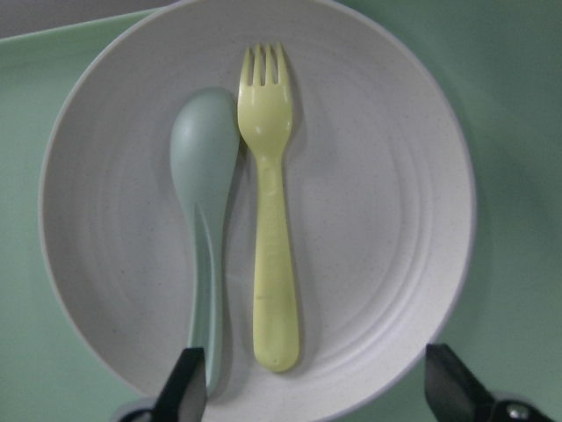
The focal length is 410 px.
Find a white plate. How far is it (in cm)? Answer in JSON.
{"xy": [378, 220], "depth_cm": 20.4}
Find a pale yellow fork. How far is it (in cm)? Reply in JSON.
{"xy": [272, 220], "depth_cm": 20.1}
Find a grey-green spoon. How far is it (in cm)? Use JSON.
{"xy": [205, 193], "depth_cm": 20.0}
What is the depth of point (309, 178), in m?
0.21
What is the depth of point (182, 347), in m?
0.21
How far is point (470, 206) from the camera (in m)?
0.18
